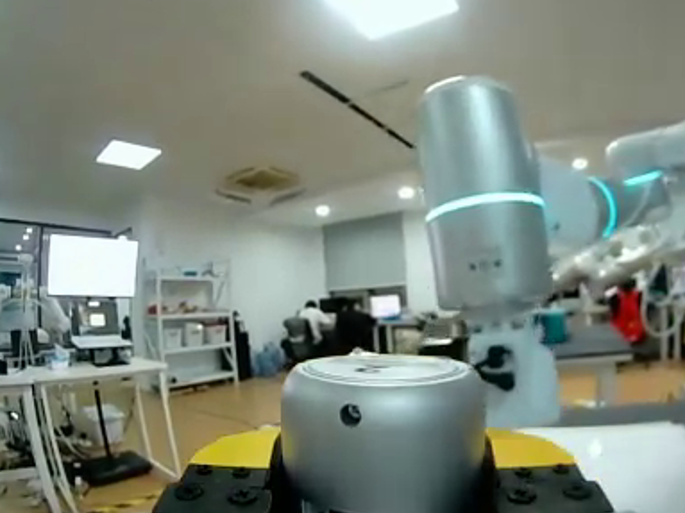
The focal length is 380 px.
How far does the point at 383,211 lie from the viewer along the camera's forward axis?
552.1 centimetres

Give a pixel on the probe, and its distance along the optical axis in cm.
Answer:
(381, 488), 6.7 cm

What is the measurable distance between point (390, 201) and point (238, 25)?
3.71 metres

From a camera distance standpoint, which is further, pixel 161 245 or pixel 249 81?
pixel 161 245

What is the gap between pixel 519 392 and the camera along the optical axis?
23.0cm

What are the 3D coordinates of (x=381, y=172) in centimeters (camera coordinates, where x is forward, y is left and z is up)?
(450.7, -46.4, 102.1)

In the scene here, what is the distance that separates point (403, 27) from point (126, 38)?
1727 millimetres

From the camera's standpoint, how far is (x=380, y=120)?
324.3 cm

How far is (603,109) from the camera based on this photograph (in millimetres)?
2690

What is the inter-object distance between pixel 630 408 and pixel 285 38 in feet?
8.13

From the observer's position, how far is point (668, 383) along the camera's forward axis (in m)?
2.40

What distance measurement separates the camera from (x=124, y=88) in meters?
2.33

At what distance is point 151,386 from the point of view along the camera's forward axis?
424.4 centimetres

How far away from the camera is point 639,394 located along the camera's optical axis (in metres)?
2.35

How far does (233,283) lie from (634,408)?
17.316ft

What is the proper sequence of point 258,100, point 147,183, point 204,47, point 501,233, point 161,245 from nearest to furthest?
point 501,233 → point 204,47 → point 258,100 → point 147,183 → point 161,245

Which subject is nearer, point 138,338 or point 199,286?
point 138,338

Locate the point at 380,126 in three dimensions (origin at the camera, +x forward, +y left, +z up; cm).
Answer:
(333.3, -32.4, 120.3)
